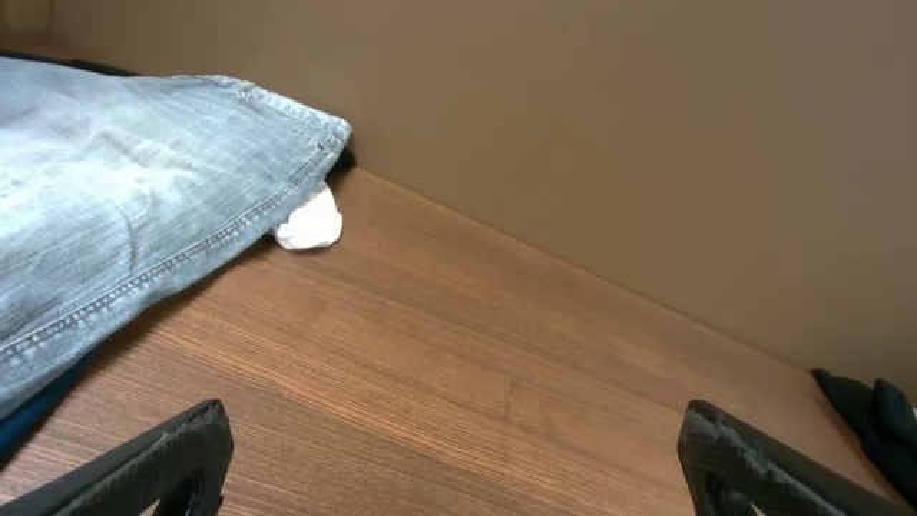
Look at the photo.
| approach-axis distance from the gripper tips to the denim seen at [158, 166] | 27 cm |
